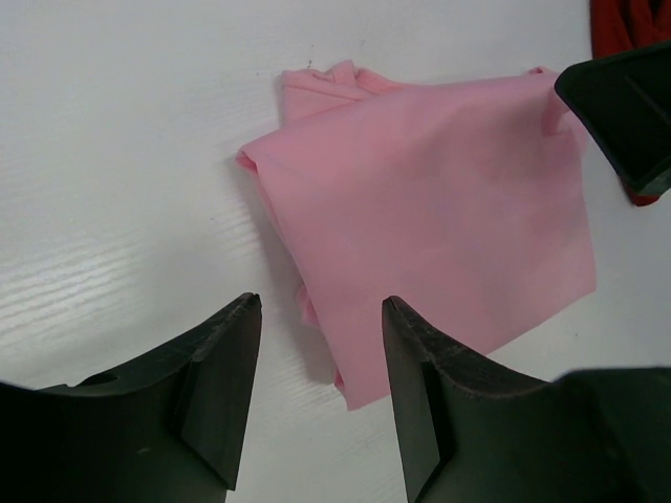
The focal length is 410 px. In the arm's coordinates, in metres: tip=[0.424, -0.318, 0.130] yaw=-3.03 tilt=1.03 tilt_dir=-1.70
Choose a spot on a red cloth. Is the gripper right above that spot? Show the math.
Red cloth: pixel (625, 25)
Going straight down, the gripper lands at: (262, 300)
Offset right in the picture ≈ 0.332 m
Offset up in the picture ≈ 0.252 m
Picture right, in the arm's axes = (cos(yaw), sin(yaw)) = (cos(-3.03), sin(-3.03)) = (-0.994, -0.111)
Picture up, in the arm's axes = (-sin(yaw), cos(yaw)) = (0.111, -0.994)
Move = offset right × picture right + offset up × picture up = 0.332 × (-0.994, -0.111) + 0.252 × (0.111, -0.994) = (-0.302, -0.287) m
Target = tip + move = (0.424, -0.318) + (-0.302, -0.287) = (0.122, -0.605) m
Length of the move = √((-0.302)² + (-0.287)²) = 0.417 m
Lined up (within 0.02 m)? 0.417 ≥ 0.02, so no
